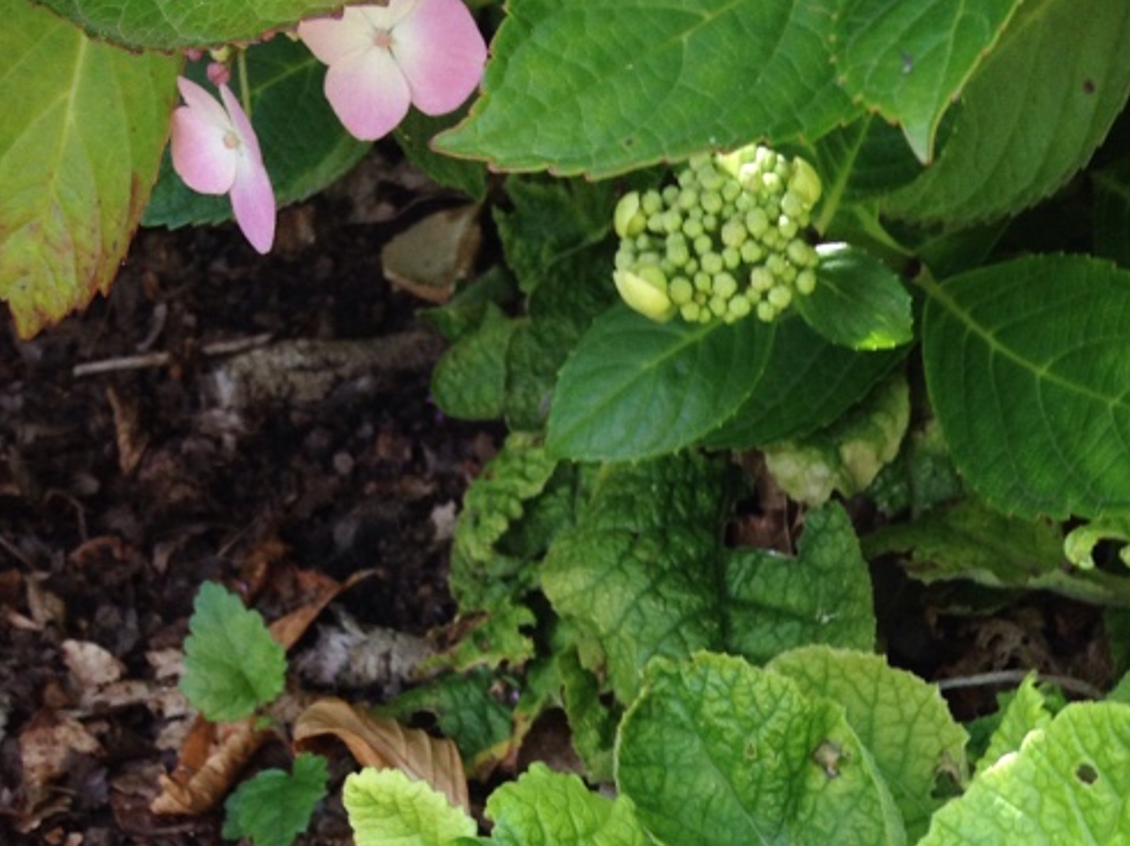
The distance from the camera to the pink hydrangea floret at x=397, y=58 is 17.7 inches.
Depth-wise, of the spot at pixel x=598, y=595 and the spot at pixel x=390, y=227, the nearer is the spot at pixel x=598, y=595.
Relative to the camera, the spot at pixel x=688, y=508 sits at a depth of 20.2 inches.
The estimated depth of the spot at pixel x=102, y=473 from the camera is 22.9 inches.
